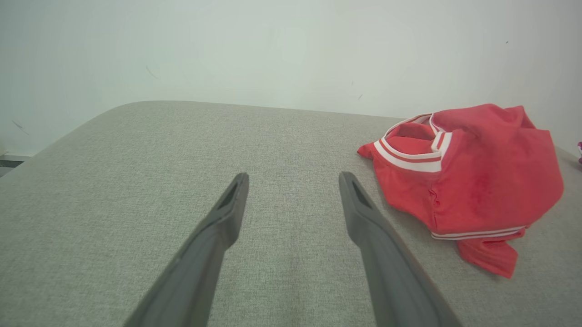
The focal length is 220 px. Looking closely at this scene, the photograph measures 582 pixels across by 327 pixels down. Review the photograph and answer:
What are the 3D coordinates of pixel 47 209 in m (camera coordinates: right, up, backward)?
(-0.244, -0.036, -0.204)

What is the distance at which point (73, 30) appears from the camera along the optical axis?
1.697ft

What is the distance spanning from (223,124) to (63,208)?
0.230 metres

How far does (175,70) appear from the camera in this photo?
0.587 metres

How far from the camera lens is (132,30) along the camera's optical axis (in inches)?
20.81

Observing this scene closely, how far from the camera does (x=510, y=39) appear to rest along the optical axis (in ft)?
1.846

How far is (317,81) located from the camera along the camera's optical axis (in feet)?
2.026

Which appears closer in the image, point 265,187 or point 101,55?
point 265,187

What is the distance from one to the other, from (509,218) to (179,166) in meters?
0.337

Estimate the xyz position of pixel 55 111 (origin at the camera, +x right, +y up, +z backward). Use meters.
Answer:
(-0.727, 0.191, -0.629)

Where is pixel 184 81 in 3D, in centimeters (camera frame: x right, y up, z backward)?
(-29.9, 25.7, -60.4)

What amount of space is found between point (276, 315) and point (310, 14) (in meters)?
0.622

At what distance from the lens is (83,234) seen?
18.8 centimetres

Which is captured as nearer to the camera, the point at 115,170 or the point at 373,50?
the point at 115,170

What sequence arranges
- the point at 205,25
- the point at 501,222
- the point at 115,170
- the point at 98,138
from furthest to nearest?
the point at 205,25
the point at 98,138
the point at 115,170
the point at 501,222

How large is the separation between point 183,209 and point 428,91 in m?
0.722

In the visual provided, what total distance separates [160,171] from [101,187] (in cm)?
6.1

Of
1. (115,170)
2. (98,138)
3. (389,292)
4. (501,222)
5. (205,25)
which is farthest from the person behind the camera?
(205,25)

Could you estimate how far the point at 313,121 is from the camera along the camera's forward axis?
0.409m

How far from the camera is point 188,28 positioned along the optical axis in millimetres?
534

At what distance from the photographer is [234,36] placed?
0.548 meters

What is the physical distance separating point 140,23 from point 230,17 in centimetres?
22.6
